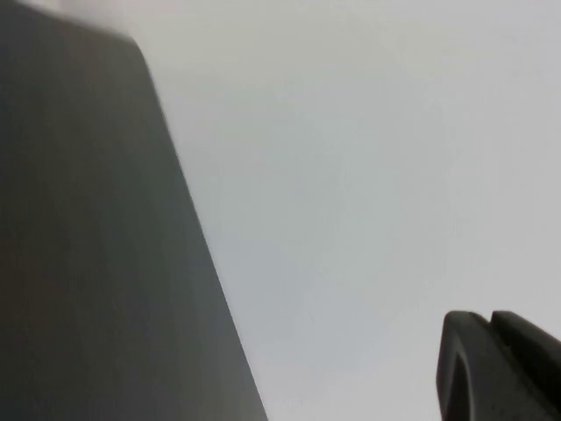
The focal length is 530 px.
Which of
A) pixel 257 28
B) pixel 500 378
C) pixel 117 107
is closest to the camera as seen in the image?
pixel 500 378

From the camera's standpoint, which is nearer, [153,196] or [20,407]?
[20,407]

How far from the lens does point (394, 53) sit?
0.49 meters

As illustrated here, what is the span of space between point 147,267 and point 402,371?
333 millimetres

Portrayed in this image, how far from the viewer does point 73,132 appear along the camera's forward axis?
340 mm

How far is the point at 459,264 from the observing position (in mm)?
546

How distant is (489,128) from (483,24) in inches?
3.59

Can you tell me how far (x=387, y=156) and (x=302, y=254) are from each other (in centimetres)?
13.7

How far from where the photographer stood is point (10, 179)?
25.6cm

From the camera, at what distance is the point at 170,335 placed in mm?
418

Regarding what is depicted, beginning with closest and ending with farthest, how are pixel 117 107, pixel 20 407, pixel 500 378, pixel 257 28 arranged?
1. pixel 500 378
2. pixel 20 407
3. pixel 117 107
4. pixel 257 28

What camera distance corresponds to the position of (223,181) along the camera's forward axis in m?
0.56

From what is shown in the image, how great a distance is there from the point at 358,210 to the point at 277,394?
0.25 m

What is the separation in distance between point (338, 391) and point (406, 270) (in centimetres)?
17.4

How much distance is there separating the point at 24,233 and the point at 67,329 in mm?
53

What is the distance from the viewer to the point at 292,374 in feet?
2.05

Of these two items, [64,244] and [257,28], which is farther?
[257,28]

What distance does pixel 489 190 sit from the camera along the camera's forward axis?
1.693ft

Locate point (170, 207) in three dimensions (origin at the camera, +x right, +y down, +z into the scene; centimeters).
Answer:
(-10.8, -0.8, 51.2)

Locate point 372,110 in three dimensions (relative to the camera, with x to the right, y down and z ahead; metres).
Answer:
(0.086, -0.100, 0.508)

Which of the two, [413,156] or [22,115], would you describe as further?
[413,156]

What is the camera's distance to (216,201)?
1.863ft

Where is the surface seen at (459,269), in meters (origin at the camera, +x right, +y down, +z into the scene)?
(0.181, 0.055, 0.548)
